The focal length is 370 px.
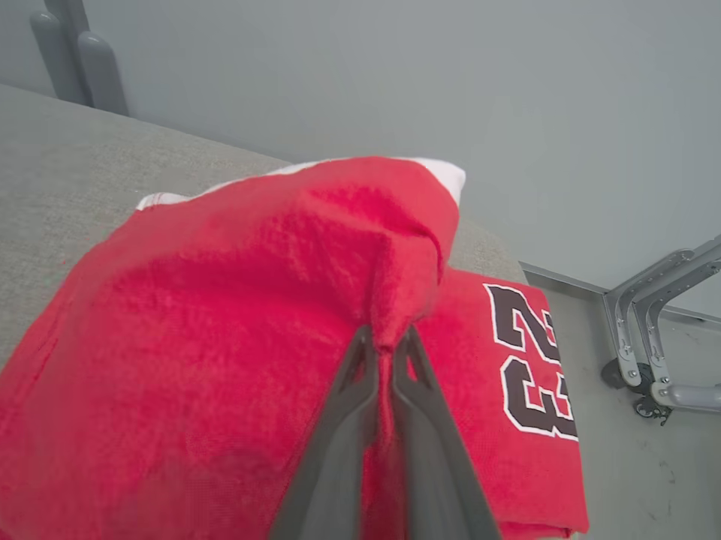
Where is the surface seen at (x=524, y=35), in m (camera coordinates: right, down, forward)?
(0.181, -0.259, 0.416)

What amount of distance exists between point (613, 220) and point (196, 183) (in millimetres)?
641

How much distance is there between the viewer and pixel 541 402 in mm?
204

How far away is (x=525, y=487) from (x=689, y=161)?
562 mm

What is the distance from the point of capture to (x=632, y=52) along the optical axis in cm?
40.9

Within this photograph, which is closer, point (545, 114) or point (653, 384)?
point (545, 114)

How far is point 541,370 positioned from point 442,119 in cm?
39.6

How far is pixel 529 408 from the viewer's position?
198 mm

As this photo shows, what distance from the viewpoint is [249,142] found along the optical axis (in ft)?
1.910

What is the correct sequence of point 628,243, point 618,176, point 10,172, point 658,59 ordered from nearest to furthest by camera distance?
point 10,172 < point 658,59 < point 618,176 < point 628,243

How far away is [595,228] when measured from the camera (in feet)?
2.053

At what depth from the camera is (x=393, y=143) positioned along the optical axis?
1.806 feet

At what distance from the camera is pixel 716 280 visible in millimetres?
685

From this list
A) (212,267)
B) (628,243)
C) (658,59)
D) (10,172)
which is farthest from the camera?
(628,243)

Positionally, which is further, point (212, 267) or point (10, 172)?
point (10, 172)

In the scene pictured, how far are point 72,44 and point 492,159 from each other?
1.927 ft

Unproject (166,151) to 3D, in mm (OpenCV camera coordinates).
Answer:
(-130, -79, 258)

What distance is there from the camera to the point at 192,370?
126 mm

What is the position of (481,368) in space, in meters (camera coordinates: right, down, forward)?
(0.067, 0.055, 0.198)

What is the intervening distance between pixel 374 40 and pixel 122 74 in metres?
0.344

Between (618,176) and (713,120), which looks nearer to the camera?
(713,120)

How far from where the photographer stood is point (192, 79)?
0.515 m

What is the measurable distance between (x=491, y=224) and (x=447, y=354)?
509 millimetres
